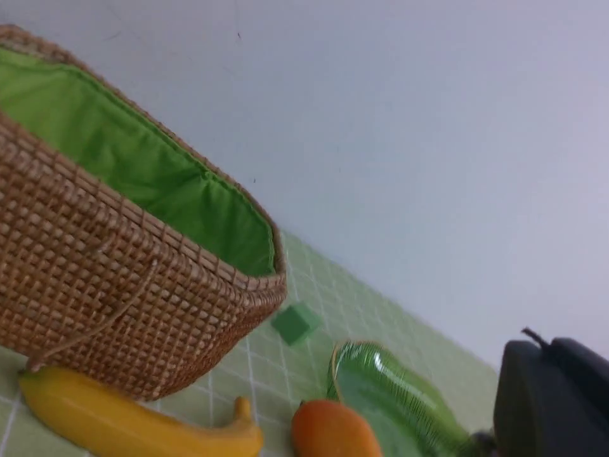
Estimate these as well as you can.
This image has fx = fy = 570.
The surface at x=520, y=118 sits 82.1 cm from the camera.
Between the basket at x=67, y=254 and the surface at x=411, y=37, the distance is 56.5 cm.
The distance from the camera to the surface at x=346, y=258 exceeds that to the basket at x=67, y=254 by 59.5 cm.
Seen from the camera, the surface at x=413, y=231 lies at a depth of 90.7 cm.
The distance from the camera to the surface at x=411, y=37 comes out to 74.7 cm.
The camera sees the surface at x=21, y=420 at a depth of 34.5 cm.
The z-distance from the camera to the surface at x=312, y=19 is 72.4 cm.
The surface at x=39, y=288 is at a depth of 33.3 cm.
